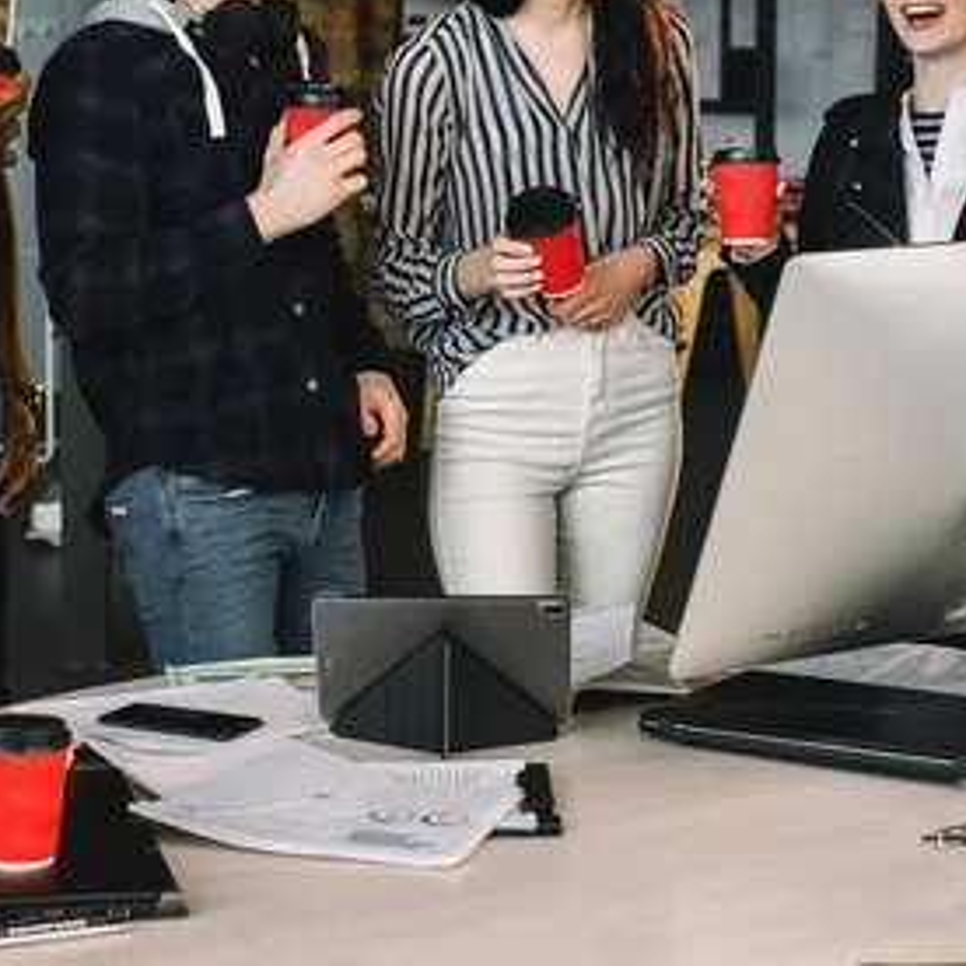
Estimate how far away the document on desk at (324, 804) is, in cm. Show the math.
Edges: (135, 802), (487, 836)
Physical size: about 30.2 cm
Size in the image = sqrt((487 - 135)^2 + (836 - 802)^2) = 354 px
Focal length: about 2480 px
Distance = focal length * physical size / size in the image = 2480 * 30.2 / 354 = 211.6 cm
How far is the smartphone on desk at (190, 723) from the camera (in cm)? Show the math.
Edges: (106, 711), (255, 731)
Physical size: about 14.0 cm
Size in the image = sqrt((255 - 106)^2 + (731 - 711)^2) = 150 px
Distance = focal length * physical size / size in the image = 2480 * 14.0 / 150 = 231.5 cm
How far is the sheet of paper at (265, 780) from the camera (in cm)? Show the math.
Edges: (159, 798), (371, 770)
Physical size: about 18.7 cm
Size in the image = sqrt((371 - 159)^2 + (798 - 770)^2) = 214 px
Distance = focal length * physical size / size in the image = 2480 * 18.7 / 214 = 216.7 cm
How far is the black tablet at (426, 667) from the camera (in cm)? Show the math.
Edges: (316, 676), (571, 676)
Physical size: about 23.7 cm
Size in the image = 571 - 316 = 255 px
Distance = focal length * physical size / size in the image = 2480 * 23.7 / 255 = 230.5 cm
